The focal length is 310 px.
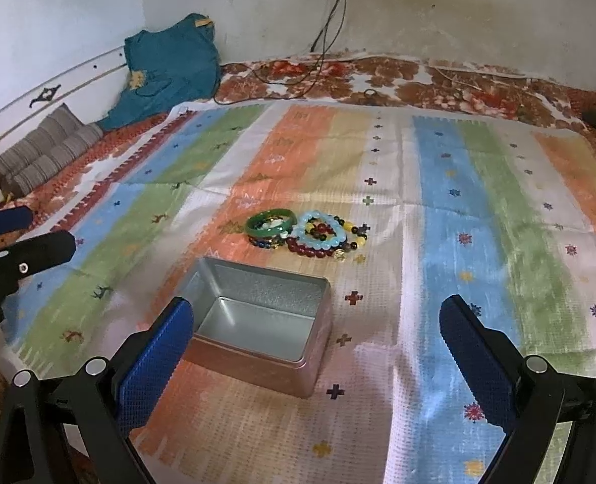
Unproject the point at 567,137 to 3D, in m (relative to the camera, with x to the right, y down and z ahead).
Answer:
(0.726, -0.268, 0.564)

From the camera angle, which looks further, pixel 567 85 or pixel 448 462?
pixel 567 85

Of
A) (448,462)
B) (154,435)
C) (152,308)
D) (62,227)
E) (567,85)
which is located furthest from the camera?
(567,85)

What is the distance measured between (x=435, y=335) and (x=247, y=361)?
188 millimetres

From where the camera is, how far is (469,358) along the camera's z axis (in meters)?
0.086

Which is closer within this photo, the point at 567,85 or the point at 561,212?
the point at 561,212

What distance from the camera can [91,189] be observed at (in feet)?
1.917

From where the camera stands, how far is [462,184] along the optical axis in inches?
18.41

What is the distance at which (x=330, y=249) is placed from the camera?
1.292 ft

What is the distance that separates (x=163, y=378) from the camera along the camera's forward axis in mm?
87

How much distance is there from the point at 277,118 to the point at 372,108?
0.249 m

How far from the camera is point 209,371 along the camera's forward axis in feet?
0.933

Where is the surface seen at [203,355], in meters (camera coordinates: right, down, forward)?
(-0.087, 0.104, 0.263)

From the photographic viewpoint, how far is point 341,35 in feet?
2.960

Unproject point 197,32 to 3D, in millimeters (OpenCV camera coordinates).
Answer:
(-424, -821, 987)

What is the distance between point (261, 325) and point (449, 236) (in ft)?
0.877

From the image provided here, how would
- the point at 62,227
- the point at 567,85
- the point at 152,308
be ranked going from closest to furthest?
the point at 152,308, the point at 62,227, the point at 567,85

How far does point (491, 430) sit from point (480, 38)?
109.1cm

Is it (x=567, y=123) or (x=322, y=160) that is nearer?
(x=322, y=160)

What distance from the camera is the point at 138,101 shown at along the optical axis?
33.84 inches

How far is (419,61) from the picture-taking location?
0.847 metres

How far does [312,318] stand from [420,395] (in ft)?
0.446

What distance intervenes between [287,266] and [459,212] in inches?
10.39
